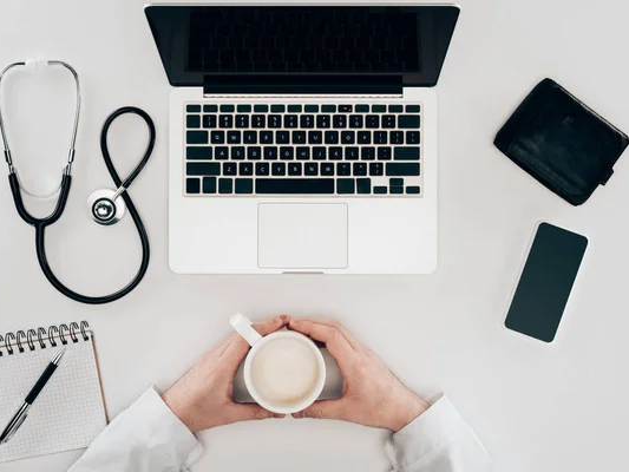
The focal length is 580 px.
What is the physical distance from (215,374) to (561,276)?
0.58 m

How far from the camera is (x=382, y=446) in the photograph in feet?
3.12

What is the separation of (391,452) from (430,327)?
21 cm

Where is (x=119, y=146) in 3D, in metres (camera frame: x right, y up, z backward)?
(-0.32, 0.15, -0.95)

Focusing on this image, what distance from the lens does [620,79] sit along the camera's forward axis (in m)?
0.96

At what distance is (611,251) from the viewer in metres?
0.96

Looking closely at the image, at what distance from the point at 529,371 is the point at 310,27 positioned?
25.3 inches

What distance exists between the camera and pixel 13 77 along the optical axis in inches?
37.3

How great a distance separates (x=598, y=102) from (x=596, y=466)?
597 millimetres

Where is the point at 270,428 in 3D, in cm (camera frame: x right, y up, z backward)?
(-7, -31, -95)

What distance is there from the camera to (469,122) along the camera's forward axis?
0.96 metres

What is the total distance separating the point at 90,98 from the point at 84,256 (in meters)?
0.26

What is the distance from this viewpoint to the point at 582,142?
946 millimetres

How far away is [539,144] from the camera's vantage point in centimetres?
95

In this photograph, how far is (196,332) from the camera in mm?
948

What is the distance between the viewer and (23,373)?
0.94 meters

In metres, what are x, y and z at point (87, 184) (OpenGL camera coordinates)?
(-0.37, 0.08, -0.95)

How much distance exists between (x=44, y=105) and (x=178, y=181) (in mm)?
264
